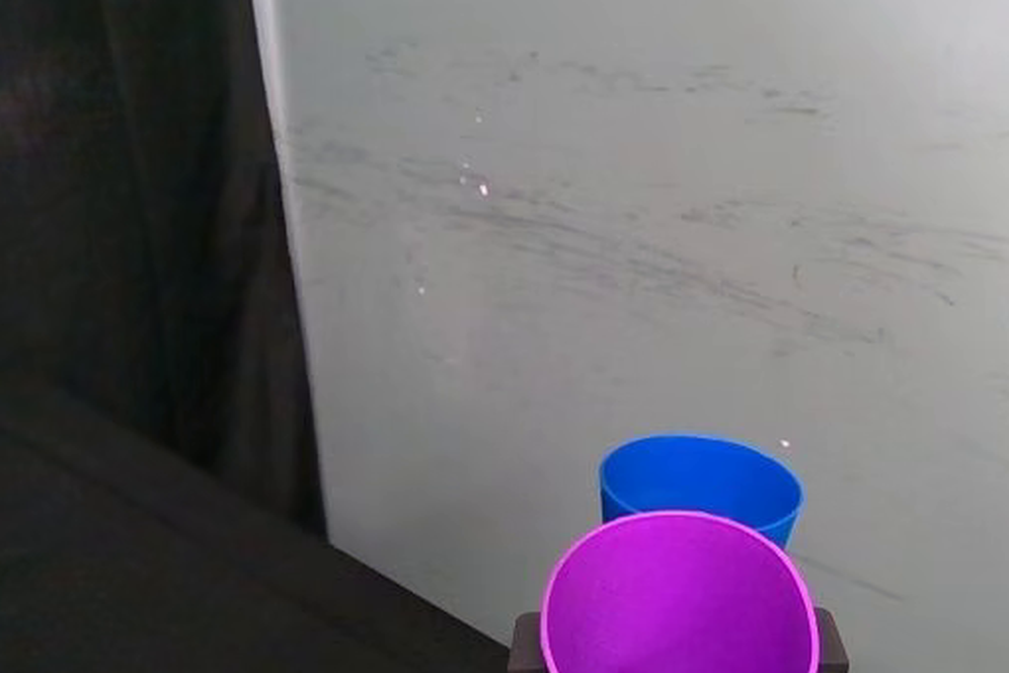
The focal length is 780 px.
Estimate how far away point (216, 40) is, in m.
0.778
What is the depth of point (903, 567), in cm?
56.1
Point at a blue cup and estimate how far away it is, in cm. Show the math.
Pixel: (707, 474)
Edges: (600, 471), (799, 499)
Span in pixels = sqrt((799 - 600)**2 + (499 - 471)**2) = 201 px
True span ~ 6.4 cm
Distance = focal length * true span / span in pixels = 780 * 6.4 / 201 = 24.8 cm
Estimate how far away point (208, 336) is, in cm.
86.2
